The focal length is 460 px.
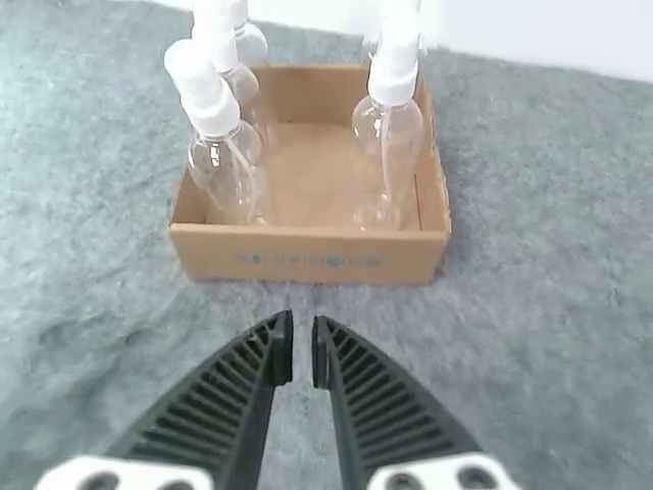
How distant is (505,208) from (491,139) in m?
0.077

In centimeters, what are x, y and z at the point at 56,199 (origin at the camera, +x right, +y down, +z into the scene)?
(-20.7, -3.4, 34.3)

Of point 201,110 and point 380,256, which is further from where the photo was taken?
point 380,256

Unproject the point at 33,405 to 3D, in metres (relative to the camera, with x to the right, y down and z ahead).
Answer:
(-0.170, 0.090, 0.258)

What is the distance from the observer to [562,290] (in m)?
0.309

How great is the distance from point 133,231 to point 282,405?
0.546 feet

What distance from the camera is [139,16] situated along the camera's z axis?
489 mm

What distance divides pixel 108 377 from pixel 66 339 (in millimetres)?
39

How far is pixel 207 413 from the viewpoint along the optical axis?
92 millimetres

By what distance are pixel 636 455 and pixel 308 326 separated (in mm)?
193

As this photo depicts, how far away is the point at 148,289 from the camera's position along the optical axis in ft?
0.992

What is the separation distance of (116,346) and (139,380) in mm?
27

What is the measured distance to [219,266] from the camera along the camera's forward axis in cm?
29.3

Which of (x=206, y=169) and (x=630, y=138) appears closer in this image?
(x=206, y=169)

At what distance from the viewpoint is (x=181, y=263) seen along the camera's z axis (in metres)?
0.314

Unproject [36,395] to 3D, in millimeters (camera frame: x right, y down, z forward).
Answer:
(-170, 85, 261)

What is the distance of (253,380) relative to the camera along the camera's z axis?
0.105 m

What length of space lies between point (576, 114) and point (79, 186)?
0.421m

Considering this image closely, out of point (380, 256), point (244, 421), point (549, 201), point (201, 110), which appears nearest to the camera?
point (244, 421)

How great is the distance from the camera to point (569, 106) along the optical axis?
41.9 centimetres

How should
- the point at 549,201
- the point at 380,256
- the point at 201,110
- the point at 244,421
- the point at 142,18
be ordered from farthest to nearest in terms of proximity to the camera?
the point at 142,18, the point at 549,201, the point at 380,256, the point at 201,110, the point at 244,421

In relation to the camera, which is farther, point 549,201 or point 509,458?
point 549,201

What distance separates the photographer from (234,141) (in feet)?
0.766
